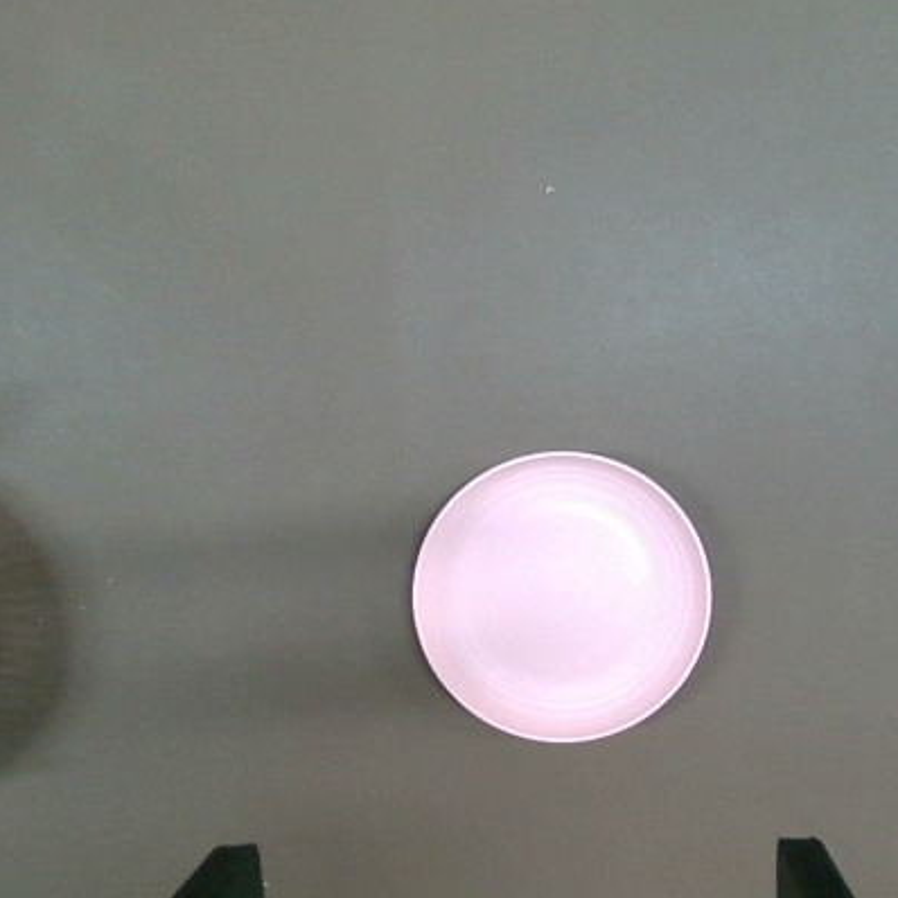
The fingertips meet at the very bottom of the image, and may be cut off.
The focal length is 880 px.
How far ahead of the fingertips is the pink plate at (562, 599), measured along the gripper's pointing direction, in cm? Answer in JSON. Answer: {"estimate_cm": 42.8}
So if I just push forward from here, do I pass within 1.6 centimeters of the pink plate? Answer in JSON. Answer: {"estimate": false}
